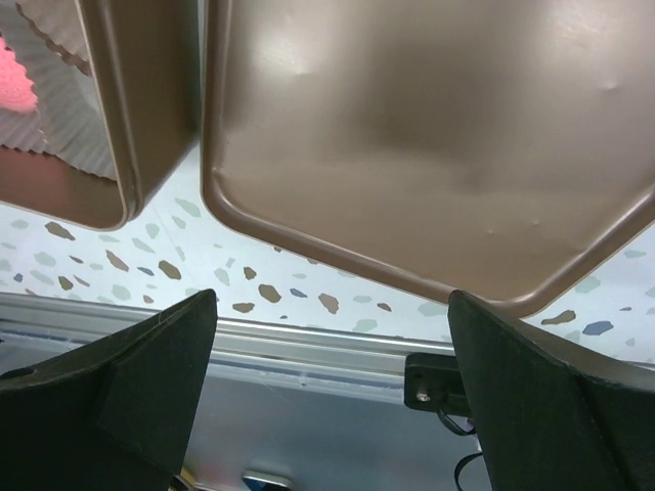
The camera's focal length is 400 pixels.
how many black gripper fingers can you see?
two fingers
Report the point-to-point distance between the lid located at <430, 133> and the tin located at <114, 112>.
Around 4.5 inches.
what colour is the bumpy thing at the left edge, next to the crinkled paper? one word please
pink
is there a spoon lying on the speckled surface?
no, there's no spoon on it.
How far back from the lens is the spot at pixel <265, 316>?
Estimated at 11.4 inches.
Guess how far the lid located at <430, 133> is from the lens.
6.5 inches.
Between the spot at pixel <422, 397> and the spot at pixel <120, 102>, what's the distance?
About 10.7 inches.
